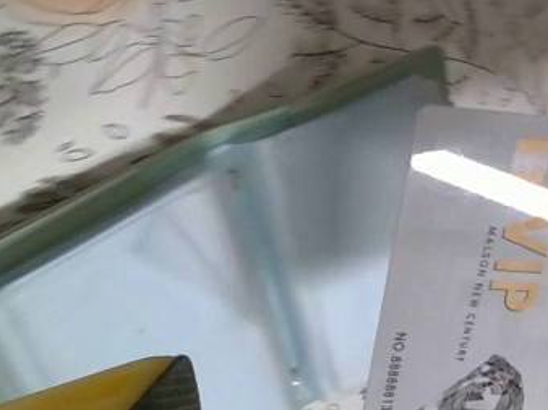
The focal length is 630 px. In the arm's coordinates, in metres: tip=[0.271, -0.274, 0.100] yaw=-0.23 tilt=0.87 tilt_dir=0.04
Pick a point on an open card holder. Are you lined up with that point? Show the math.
Open card holder: at (117, 292)
Going straight down, the gripper lands at: (127, 258)
Gap right in the image ≈ -0.003 m
Gap up in the image ≈ -0.008 m
Image right, in the arm's axes = (cos(yaw), sin(yaw)) = (cos(-0.23), sin(-0.23)) = (0.974, -0.228)
Image up, in the arm's axes = (-sin(yaw), cos(yaw)) = (0.228, 0.974)
Move = gap right * image right + gap up * image up = -0.003 * (0.974, -0.228) + (-0.008) * (0.228, 0.974) = (-0.005, -0.007) m
Target = tip + move = (0.271, -0.274) + (-0.005, -0.007) = (0.266, -0.281) m
Length of the move = sqrt((-0.005)^2 + (-0.007)^2) = 0.009 m
Lined up (within 0.02 m)? 0.009 < 0.02, so yes
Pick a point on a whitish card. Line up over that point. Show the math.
Whitish card: at (490, 251)
Going straight down, the gripper lands at: (127, 258)
Gap right in the image ≈ 0.057 m
Gap up in the image ≈ -0.001 m
Image right, in the arm's axes = (cos(yaw), sin(yaw)) = (cos(-0.23), sin(-0.23)) = (0.974, -0.228)
Image up, in the arm's axes = (-sin(yaw), cos(yaw)) = (0.228, 0.974)
Move = gap right * image right + gap up * image up = 0.057 * (0.974, -0.228) + (-0.001) * (0.228, 0.974) = (0.055, -0.014) m
Target = tip + move = (0.271, -0.274) + (0.055, -0.014) = (0.326, -0.288) m
Length of the move = sqrt(0.055^2 + (-0.014)^2) = 0.057 m
Lined up before moving (within 0.02 m)? 0.057 >= 0.02, so no
